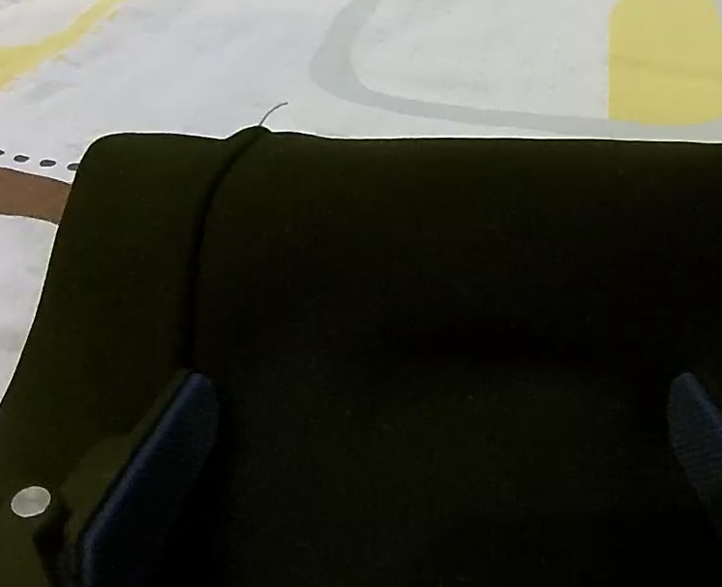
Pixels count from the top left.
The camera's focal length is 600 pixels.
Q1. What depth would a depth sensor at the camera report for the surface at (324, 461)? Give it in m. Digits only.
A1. 0.104

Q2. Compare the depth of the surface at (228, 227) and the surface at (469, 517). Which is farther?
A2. surface at (228, 227)

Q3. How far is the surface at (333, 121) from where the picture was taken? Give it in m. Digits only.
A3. 0.173

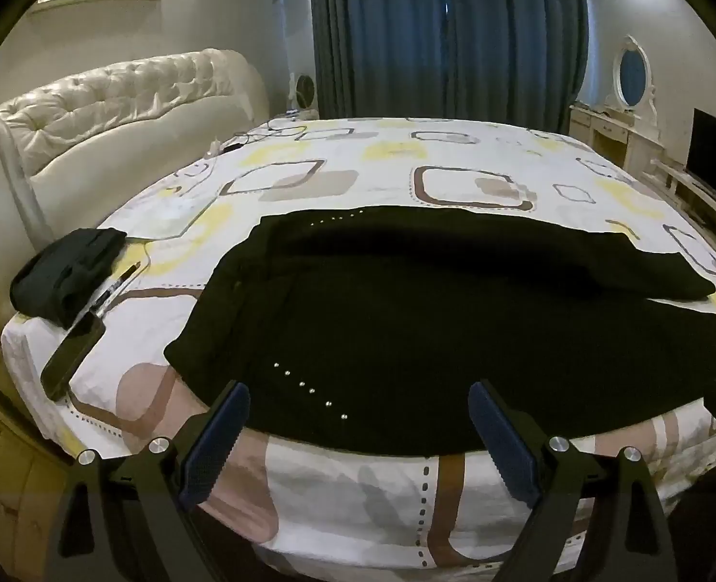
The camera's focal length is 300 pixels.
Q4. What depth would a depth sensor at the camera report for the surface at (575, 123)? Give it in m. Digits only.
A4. 2.070

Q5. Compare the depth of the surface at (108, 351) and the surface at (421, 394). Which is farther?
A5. surface at (108, 351)

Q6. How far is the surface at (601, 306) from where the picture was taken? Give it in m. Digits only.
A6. 0.258

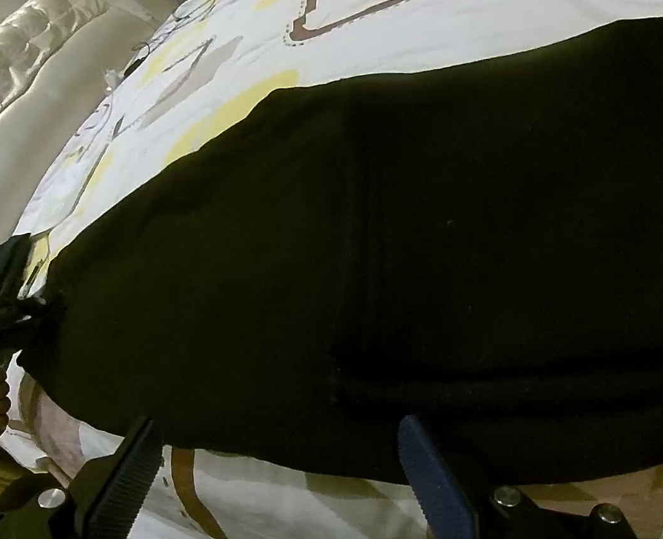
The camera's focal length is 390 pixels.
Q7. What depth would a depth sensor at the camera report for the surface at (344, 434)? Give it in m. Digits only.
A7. 0.130

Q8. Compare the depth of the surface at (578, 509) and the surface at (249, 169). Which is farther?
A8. surface at (249, 169)

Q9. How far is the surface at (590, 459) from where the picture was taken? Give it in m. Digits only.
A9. 0.088

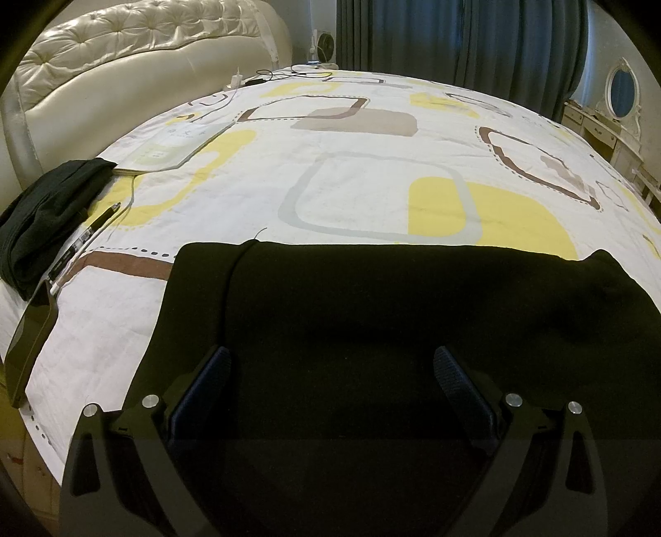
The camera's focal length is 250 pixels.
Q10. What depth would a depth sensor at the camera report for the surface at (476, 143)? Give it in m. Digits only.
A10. 0.313

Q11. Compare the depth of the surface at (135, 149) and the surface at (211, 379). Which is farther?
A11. surface at (135, 149)

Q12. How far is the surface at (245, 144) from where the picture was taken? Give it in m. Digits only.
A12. 0.300

